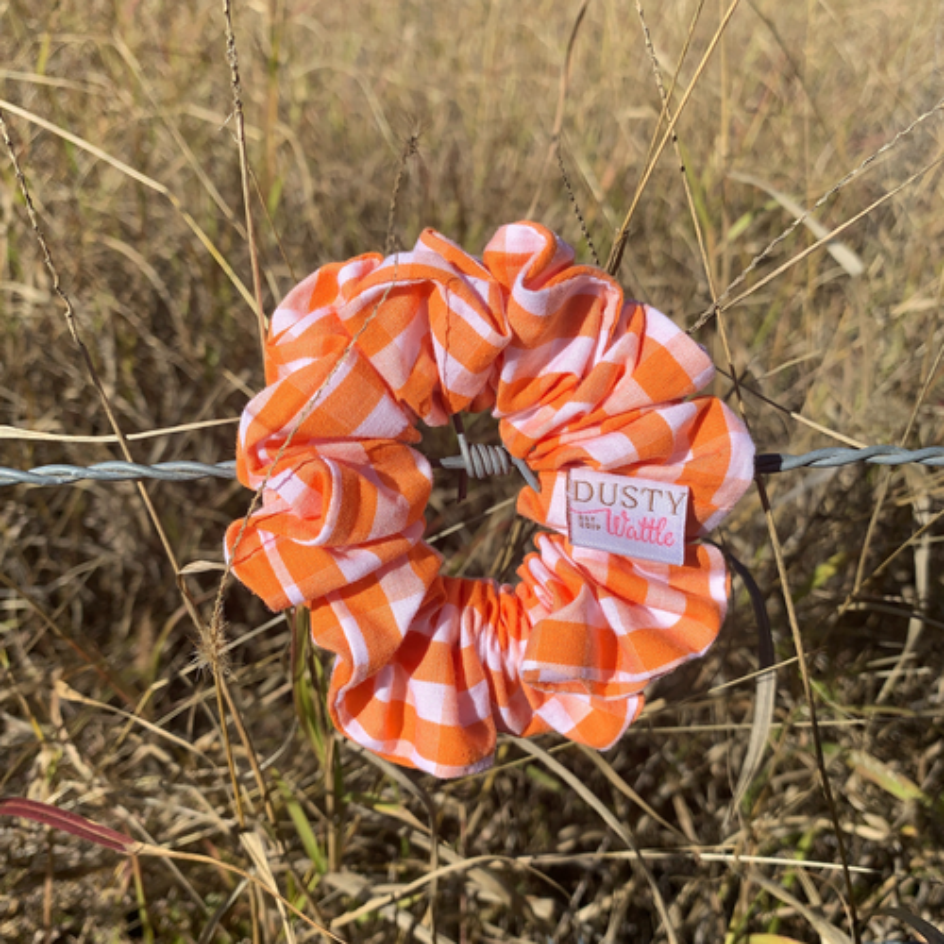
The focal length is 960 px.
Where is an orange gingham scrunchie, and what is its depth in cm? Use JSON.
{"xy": [382, 491], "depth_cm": 20.4}
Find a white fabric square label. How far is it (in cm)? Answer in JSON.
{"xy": [627, 516], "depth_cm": 21.0}
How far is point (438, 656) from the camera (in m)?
0.22
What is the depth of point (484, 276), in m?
0.20
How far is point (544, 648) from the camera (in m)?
0.21
